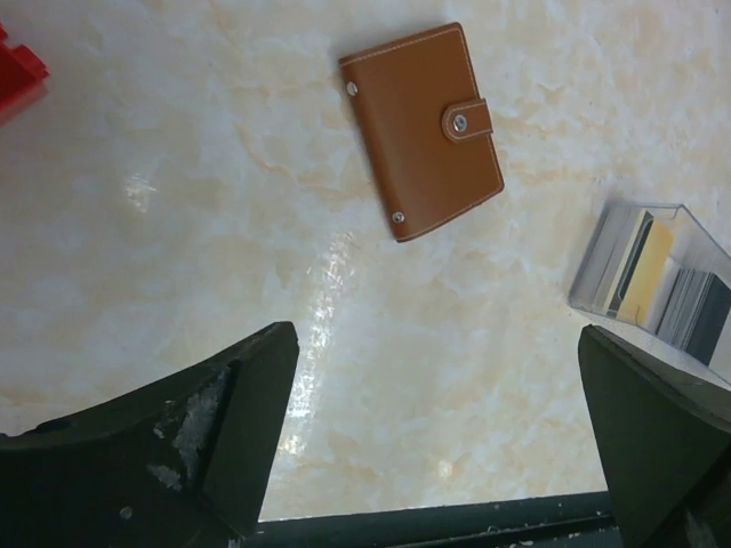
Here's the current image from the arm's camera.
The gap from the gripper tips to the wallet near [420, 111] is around 16.5 centimeters.
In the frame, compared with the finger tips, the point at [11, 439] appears lower.
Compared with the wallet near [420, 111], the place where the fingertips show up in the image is lower.
